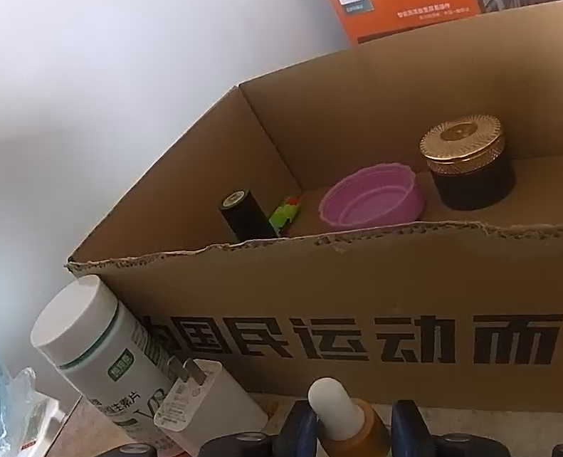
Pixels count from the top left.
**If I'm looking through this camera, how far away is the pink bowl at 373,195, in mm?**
368 millimeters

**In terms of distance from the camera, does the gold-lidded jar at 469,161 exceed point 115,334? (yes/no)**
yes

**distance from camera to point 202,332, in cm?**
26.1 centimeters

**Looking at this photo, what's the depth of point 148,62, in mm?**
1046 millimeters

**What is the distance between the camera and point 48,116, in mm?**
882 millimeters

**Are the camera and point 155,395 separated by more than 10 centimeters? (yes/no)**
yes

